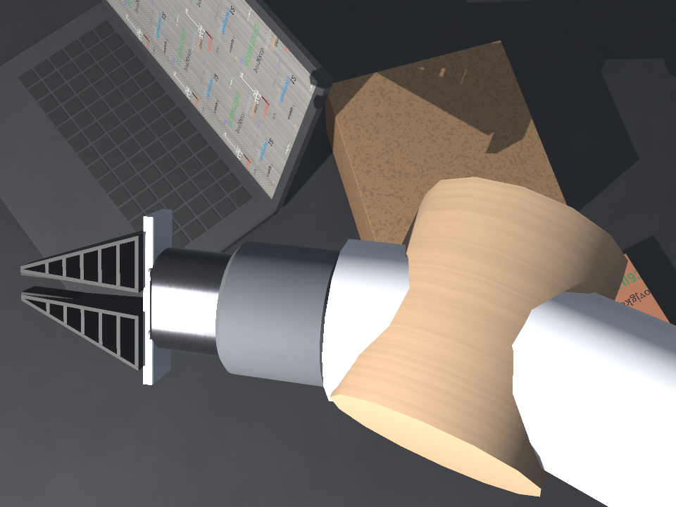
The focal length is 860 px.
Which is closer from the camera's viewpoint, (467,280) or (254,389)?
(467,280)

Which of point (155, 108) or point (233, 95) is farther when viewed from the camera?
point (155, 108)

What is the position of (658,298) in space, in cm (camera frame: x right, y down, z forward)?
(31.4, 4.4, 84.6)

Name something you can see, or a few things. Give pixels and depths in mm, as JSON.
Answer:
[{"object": "box", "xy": [432, 135], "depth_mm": 795}]

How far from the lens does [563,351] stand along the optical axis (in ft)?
1.19

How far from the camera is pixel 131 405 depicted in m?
0.81

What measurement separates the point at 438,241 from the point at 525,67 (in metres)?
0.58

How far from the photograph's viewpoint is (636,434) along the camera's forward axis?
1.102 feet

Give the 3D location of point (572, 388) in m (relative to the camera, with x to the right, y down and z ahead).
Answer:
(0.096, 0.055, 0.354)

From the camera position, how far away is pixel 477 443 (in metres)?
0.36

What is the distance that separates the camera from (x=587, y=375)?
352 millimetres

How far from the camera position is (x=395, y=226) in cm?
76.7

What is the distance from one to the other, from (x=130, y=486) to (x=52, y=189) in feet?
1.00

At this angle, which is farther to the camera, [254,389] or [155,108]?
[155,108]

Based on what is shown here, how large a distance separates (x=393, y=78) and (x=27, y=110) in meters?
0.39

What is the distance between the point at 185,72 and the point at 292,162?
0.17 meters

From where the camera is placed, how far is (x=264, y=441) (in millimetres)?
802

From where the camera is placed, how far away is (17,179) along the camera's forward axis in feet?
2.86
